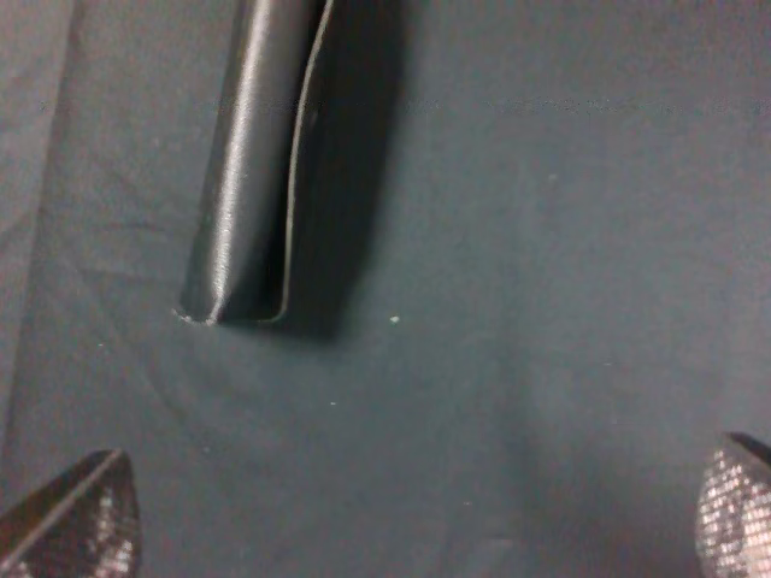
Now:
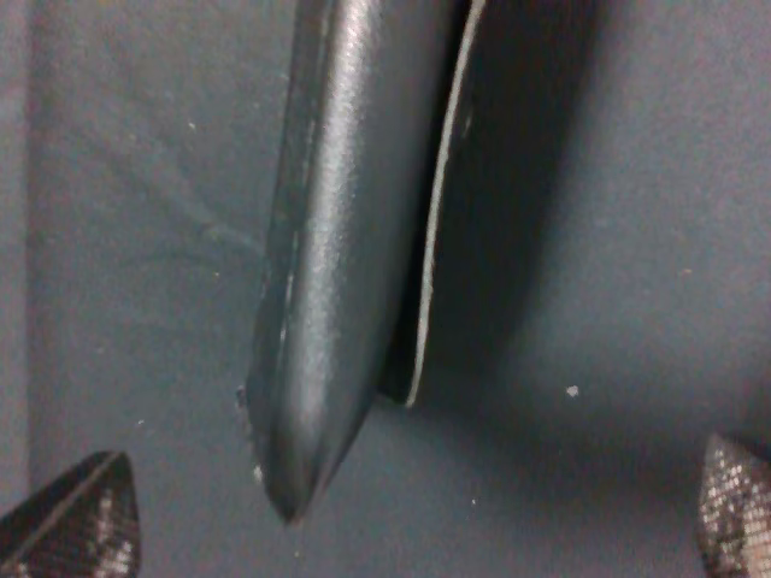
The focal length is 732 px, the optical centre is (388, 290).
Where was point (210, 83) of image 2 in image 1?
[170, 116]
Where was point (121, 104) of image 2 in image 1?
[112, 127]
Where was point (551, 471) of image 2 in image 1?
[381, 375]
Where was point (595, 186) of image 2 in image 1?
[402, 184]
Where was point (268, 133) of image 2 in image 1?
[204, 147]
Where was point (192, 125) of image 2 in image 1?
[156, 141]
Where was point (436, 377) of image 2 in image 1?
[306, 308]
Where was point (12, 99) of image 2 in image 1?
[42, 122]
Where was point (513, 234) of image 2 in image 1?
[354, 213]
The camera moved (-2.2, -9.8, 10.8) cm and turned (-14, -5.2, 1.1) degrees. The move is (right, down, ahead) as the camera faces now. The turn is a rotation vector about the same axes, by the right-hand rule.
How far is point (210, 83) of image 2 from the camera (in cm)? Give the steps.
In image 1: (170, 116)
Lens distortion: small
Without the rotation = (170, 116) rotated by (14, 5.2, -1.1) degrees = (219, -78)
Disparity in y = -78 - 83 = -161 px
Pixels from centre = -78 - 290 = -368 px
Depth = (focal length × move down - pixels from centre × move ahead) / disparity = (732 × (-9.8) - (-368) × 10.8) / (-161) = (-7173.6 - (-3974.4)) / (-161) = -3199.2 / (-161) = 19.9 cm
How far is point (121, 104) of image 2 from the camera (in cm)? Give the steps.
In image 1: (112, 127)
Lens distortion: small
Without the rotation = (112, 127) rotated by (14, 5.2, -1.1) degrees = (160, -62)
Disparity in y = -62 - 104 = -166 px
Pixels from centre = -62 - 290 = -352 px
Depth = (focal length × move down - pixels from centre × move ahead) / disparity = (732 × (-9.8) - (-352) × 10.8) / (-166) = (-7173.6 - (-3801.6)) / (-166) = -3372 / (-166) = 20.3 cm
